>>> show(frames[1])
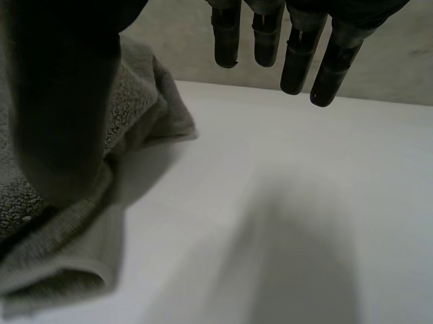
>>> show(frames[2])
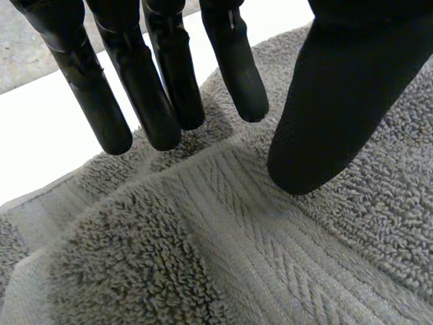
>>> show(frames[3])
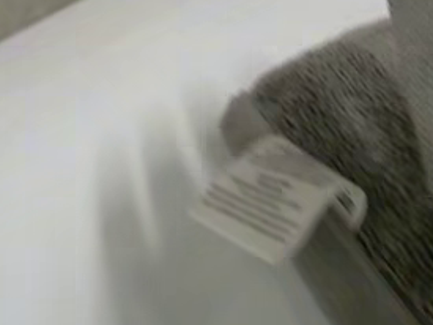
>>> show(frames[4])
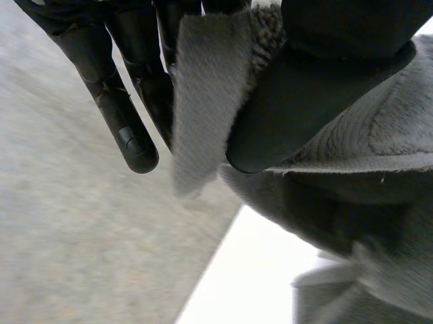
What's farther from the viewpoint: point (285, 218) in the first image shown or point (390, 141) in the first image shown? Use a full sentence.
Of point (285, 218) in the first image shown and point (390, 141) in the first image shown, the one sitting further away is point (390, 141) in the first image shown.
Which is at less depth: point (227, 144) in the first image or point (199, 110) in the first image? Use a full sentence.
Out of point (227, 144) in the first image and point (199, 110) in the first image, closest to the camera is point (227, 144) in the first image.
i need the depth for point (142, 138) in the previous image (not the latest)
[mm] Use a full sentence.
The estimated depth of point (142, 138) in the previous image (not the latest) from the camera is 312 mm.
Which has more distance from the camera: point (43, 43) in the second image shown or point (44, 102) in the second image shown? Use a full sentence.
Comparing how far point (44, 102) in the second image shown and point (43, 43) in the second image shown are from the camera, the farther is point (43, 43) in the second image shown.
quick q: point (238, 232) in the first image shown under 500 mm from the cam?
yes
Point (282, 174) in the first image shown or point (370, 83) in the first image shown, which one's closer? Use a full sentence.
Looking at point (370, 83) in the first image shown and point (282, 174) in the first image shown, the camera sits closer to point (282, 174) in the first image shown.
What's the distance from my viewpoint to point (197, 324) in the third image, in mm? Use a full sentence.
Point (197, 324) in the third image sits 200 mm from the camera.
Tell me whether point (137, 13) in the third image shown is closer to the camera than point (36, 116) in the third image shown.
no
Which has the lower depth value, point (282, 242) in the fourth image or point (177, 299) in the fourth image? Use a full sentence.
Of point (177, 299) in the fourth image and point (282, 242) in the fourth image, the one nearer the lens is point (282, 242) in the fourth image.
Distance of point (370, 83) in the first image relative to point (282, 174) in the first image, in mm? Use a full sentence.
Taking depth into account, point (282, 174) in the first image and point (370, 83) in the first image are 434 mm apart.
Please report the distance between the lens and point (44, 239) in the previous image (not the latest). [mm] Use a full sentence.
The z-distance from the camera to point (44, 239) in the previous image (not the latest) is 280 mm.
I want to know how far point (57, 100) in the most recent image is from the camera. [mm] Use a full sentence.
Relative to the camera, point (57, 100) in the most recent image sits at a depth of 554 mm.
